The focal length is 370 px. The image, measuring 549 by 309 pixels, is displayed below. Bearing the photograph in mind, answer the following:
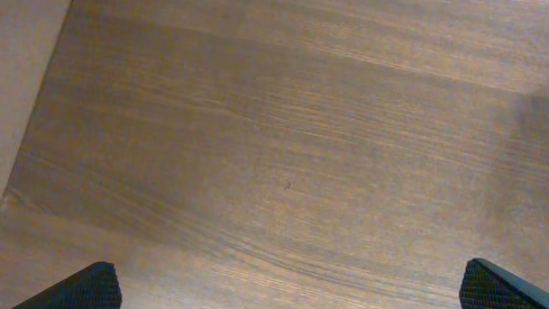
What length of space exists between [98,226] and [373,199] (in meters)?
0.338

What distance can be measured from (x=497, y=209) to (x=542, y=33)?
228mm

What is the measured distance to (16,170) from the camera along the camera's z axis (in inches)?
19.28

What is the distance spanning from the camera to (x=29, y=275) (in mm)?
463

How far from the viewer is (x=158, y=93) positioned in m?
0.482

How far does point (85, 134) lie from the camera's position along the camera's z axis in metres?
0.486

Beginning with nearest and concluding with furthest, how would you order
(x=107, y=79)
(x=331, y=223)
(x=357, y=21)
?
(x=331, y=223) < (x=357, y=21) < (x=107, y=79)

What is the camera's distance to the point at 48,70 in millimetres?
509

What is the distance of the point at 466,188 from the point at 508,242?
0.241 feet

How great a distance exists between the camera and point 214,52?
482 mm

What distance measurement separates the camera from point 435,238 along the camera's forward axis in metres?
0.406

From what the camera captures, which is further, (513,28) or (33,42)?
(33,42)

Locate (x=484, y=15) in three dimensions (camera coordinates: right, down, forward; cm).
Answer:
(26.6, -17.6, 44.3)

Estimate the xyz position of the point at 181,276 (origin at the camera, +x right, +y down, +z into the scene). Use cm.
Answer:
(-11.0, 14.5, 43.7)

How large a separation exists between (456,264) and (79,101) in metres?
0.512

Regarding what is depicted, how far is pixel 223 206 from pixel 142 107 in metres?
0.170

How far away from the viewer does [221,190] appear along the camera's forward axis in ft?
1.472

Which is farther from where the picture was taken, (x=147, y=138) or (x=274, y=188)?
(x=147, y=138)

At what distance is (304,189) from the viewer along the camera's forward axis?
43.5 cm

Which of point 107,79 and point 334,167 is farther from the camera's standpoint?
point 107,79

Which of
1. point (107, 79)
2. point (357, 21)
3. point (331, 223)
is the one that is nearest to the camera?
point (331, 223)

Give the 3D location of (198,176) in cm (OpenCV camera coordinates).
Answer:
(-9.4, 2.8, 45.5)

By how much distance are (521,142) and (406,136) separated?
0.435 ft
